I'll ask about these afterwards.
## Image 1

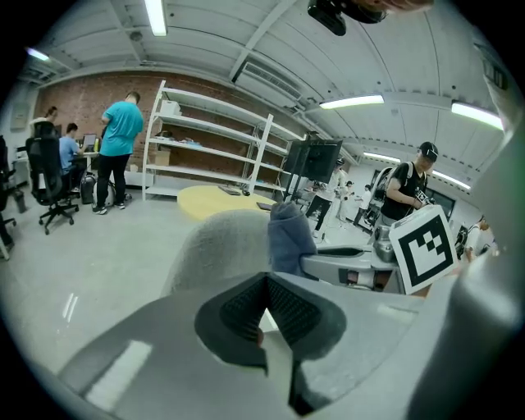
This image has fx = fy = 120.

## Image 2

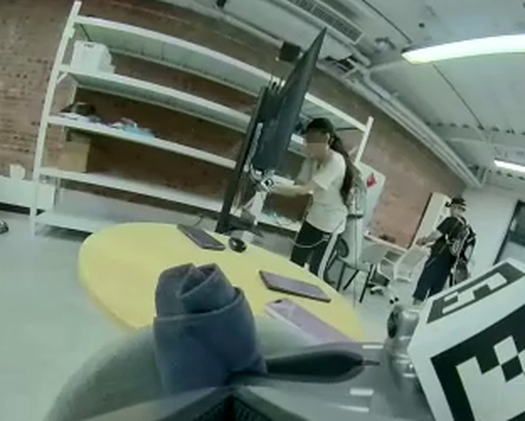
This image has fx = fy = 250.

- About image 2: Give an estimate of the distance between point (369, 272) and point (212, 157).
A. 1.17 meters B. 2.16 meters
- B
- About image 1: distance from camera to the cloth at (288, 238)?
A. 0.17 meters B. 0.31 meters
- A
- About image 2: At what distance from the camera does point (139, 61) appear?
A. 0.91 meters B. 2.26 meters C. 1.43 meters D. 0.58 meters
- B
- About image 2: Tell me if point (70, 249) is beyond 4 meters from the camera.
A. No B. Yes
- A
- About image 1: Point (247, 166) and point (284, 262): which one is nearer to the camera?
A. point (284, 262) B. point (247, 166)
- A
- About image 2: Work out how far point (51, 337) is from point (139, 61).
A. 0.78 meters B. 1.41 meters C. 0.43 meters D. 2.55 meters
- D
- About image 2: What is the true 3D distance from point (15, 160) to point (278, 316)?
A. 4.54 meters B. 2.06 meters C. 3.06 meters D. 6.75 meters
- C
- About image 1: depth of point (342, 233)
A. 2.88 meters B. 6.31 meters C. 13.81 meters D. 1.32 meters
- A
